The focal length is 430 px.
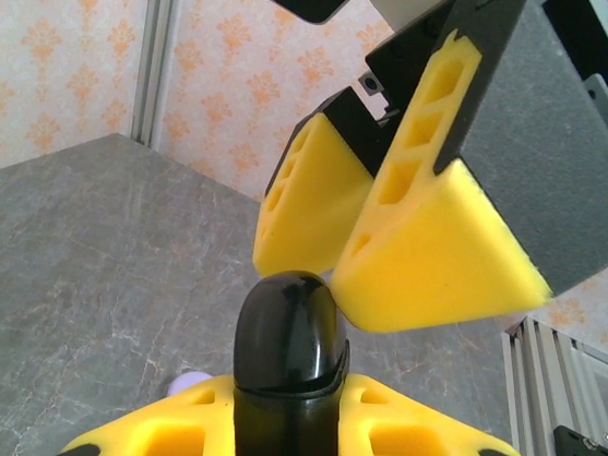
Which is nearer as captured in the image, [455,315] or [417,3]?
[455,315]

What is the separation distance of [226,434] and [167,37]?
75.2cm

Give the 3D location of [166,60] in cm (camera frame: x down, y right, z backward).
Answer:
(-28.3, -23.2, -71.9)

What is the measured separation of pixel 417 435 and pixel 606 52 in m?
0.09

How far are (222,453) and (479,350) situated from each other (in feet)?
1.92

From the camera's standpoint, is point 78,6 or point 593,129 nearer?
point 593,129

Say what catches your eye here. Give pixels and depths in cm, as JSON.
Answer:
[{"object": "black charging case", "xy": [287, 360], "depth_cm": 7.4}]

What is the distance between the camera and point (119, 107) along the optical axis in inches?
28.42

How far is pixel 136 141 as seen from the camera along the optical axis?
0.78m

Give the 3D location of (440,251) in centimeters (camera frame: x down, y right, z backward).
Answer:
(0.4, 2.6, -8.2)

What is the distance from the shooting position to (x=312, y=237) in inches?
5.97

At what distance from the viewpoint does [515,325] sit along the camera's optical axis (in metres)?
0.69

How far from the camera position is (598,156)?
3.40 inches

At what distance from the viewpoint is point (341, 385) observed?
0.259ft

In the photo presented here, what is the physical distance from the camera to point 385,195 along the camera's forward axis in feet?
0.31

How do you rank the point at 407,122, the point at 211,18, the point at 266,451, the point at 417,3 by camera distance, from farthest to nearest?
the point at 211,18
the point at 417,3
the point at 407,122
the point at 266,451

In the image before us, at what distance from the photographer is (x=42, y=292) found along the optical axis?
408 millimetres

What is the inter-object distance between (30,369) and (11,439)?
61 mm
